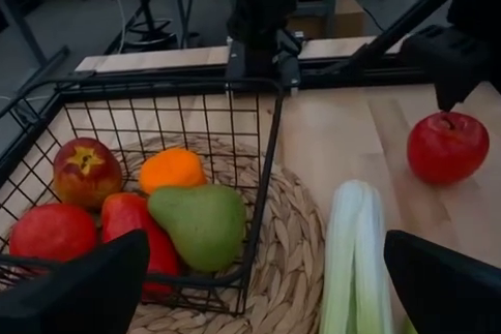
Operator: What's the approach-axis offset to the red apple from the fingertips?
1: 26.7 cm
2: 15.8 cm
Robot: 1
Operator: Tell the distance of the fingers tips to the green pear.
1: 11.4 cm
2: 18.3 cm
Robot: 2
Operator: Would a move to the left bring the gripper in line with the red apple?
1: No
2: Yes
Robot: 1
